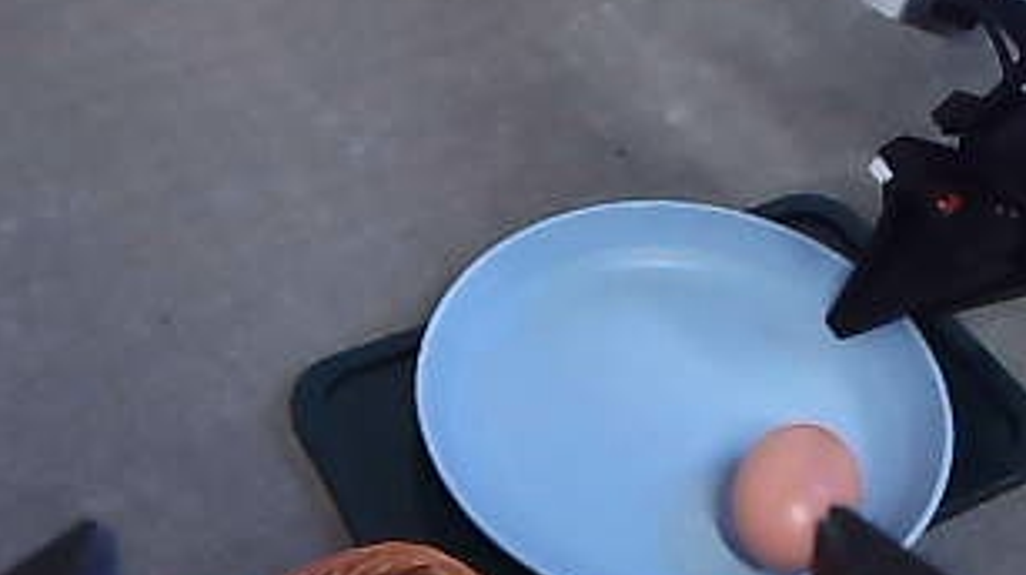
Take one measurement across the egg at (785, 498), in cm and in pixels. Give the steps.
True size: about 5.6 cm
Edge pixels: (746, 550), (834, 437)
Size in pixels = sqrt((834 - 746)^2 + (550 - 437)^2) = 143 px
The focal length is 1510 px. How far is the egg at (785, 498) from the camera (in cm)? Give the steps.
Depth = focal length * true size / size in pixels = 1510 * 5.6 / 143 = 59.1 cm
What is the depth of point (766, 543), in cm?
55.3
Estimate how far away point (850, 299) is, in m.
0.634
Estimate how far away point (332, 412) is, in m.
0.607
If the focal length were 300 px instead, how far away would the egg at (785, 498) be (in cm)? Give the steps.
Depth = focal length * true size / size in pixels = 300 * 5.6 / 143 = 11.7 cm
